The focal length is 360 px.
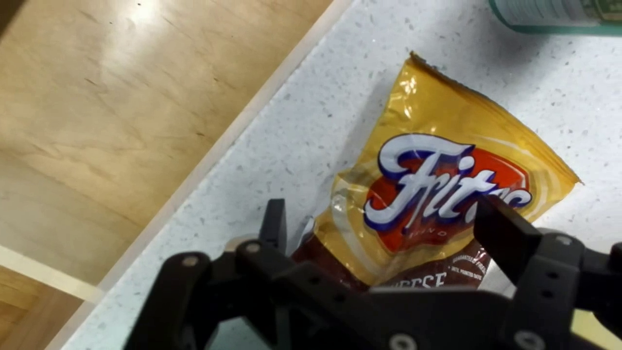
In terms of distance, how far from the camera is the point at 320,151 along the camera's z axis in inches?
6.54

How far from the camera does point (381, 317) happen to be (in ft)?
0.254

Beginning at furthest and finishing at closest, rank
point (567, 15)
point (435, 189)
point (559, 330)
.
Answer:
1. point (435, 189)
2. point (567, 15)
3. point (559, 330)

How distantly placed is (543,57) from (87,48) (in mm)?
295

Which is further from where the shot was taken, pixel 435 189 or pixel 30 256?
pixel 30 256

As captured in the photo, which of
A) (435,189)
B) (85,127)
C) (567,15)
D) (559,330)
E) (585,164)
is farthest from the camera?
(85,127)

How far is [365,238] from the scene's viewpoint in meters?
0.156

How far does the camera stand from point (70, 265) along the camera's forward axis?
0.793 feet

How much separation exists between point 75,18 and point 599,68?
1.072 feet

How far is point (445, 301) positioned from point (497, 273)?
0.513ft

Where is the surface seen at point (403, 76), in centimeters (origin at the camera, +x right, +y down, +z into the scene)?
(3.5, -3.8, 13.8)

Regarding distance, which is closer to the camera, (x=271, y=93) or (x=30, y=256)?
(x=271, y=93)

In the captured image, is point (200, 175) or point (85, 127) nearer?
point (200, 175)

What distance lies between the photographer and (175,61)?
28.2 centimetres

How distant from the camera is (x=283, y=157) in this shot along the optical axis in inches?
6.44

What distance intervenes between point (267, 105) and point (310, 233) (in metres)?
0.062

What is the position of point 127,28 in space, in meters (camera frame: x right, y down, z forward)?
(-0.138, -0.109, 0.265)

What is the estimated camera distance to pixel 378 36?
0.151 metres

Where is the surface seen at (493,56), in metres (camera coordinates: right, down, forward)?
(0.084, -0.055, 0.166)

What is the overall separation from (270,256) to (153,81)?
0.756ft

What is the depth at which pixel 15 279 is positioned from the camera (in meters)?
1.071

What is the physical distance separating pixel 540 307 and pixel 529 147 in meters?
0.096

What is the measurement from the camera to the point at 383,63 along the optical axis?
156 millimetres
